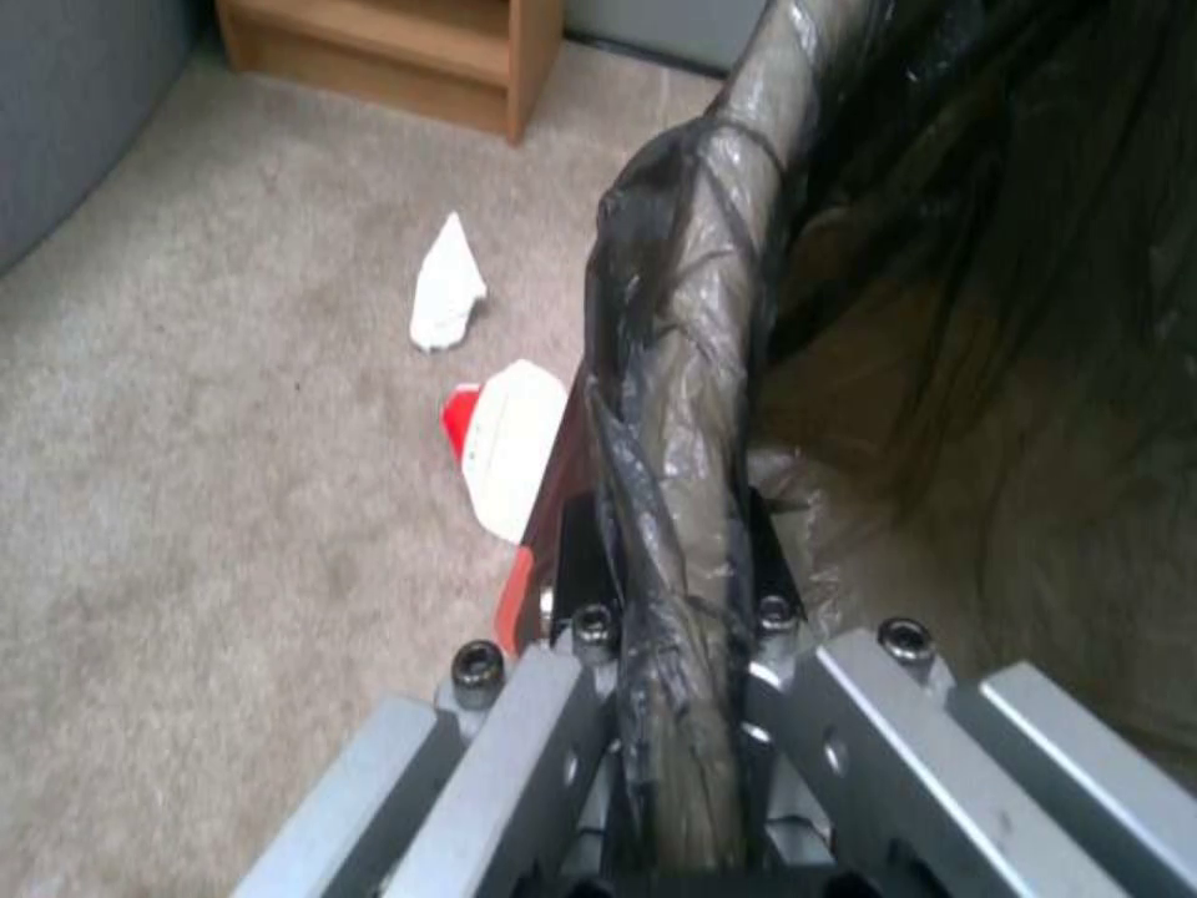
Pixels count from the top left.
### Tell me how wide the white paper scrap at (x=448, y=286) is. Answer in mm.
65 mm, roughly.

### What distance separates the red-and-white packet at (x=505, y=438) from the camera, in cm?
Around 49.6 cm.

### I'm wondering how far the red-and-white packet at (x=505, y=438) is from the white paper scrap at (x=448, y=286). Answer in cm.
My estimate is 18.6 cm.

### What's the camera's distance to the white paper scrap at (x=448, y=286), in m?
It's roughly 0.618 m from the lens.

